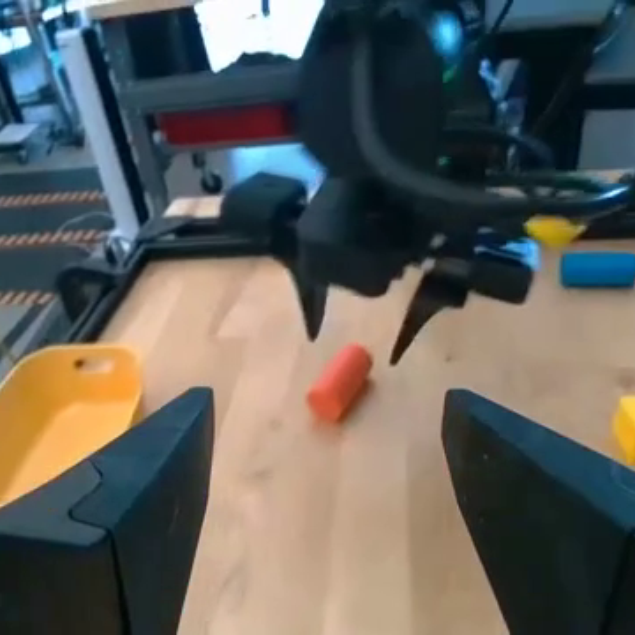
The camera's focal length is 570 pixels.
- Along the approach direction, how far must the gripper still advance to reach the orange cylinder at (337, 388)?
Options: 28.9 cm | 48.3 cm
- 28.9 cm
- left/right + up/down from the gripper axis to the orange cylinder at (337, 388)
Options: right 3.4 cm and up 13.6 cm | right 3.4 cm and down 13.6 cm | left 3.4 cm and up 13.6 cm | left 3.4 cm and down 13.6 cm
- right 3.4 cm and down 13.6 cm
